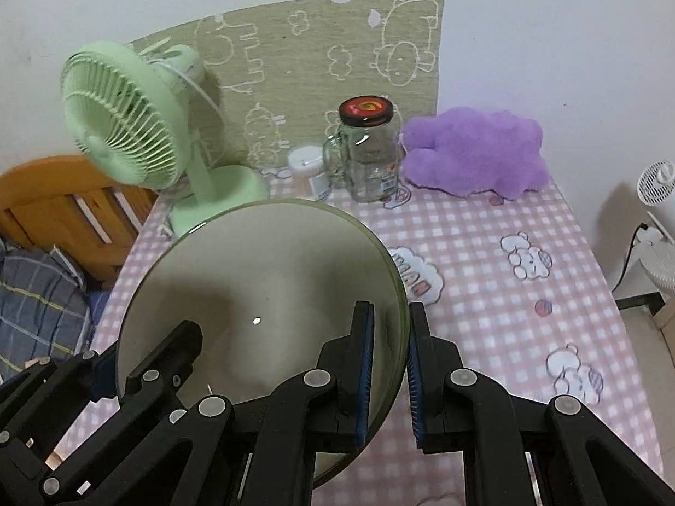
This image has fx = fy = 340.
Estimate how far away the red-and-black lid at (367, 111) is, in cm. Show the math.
Actual size ~ 6.7 cm
Edges: (339, 111), (393, 111)
Size in pixels = 393 - 339 = 54 px
Distance from the camera = focal length * actual size / size in pixels = 340 * 6.7 / 54 = 42.2 cm
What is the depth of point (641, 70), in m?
0.423
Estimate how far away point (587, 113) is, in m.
0.496
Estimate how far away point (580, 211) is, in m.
0.670
